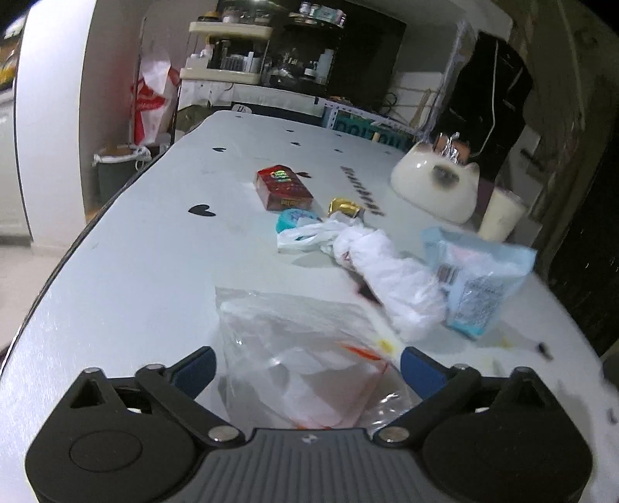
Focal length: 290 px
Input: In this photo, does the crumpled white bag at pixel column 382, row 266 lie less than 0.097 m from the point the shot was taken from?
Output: Nope.
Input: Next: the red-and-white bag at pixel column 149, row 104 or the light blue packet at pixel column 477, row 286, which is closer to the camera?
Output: light blue packet
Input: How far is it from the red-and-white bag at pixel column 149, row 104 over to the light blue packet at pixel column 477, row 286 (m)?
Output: 1.365
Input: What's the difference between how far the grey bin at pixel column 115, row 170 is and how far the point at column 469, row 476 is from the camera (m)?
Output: 0.892
